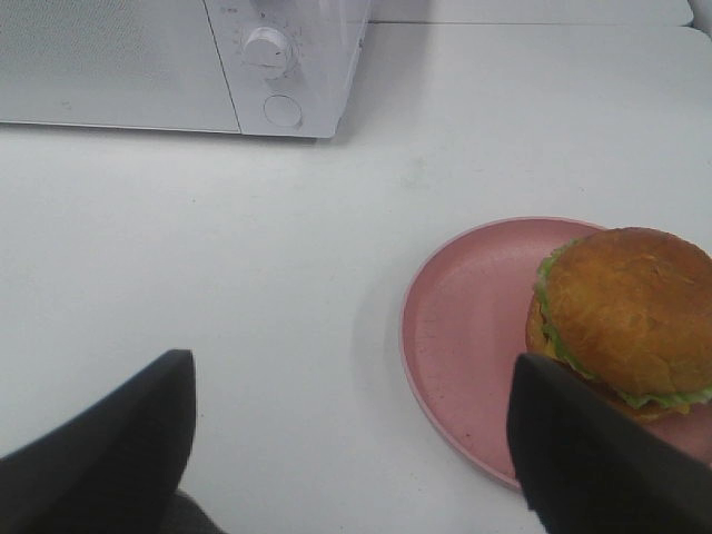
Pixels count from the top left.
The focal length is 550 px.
**Question:** From the camera's view, does the pink plate near (x=467, y=323) sit left or right of the gripper?
**Answer:** Right.

**Question:** Going by the photo, to move the pink plate near (x=467, y=323) to where the burger is, would you go right or left?
**Answer:** Right.

